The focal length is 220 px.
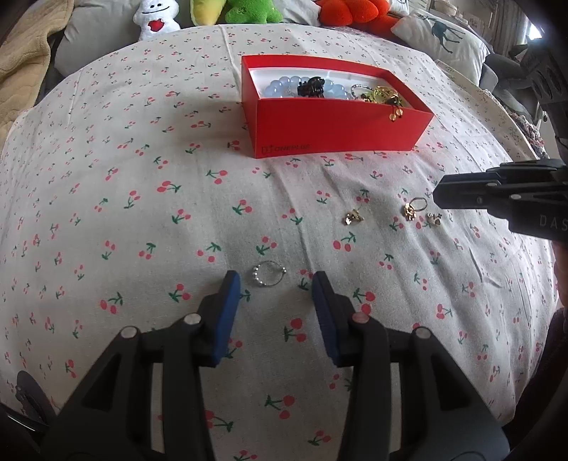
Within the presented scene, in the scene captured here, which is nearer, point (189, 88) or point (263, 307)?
point (263, 307)

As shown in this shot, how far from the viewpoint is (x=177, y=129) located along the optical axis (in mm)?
176

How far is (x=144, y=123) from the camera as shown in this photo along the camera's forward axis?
18.2 cm

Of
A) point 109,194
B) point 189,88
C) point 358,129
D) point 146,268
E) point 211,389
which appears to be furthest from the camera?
point 189,88

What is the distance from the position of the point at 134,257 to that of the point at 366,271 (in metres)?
0.15

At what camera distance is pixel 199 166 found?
6.05 inches

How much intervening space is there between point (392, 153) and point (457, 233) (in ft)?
0.34

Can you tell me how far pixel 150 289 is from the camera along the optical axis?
108mm

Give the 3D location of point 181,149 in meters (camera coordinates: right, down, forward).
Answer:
(-0.077, -0.061, 0.162)

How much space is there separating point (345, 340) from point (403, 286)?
0.08 metres

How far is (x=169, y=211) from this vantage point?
132mm

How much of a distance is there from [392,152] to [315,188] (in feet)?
0.35

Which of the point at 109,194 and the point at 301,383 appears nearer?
the point at 301,383

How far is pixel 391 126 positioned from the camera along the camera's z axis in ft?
0.54

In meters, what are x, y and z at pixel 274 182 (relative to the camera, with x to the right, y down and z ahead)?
(0.000, -0.029, 0.155)

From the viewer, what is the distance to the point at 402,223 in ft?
0.48

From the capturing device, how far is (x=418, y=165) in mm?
184

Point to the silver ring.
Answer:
(268,277)
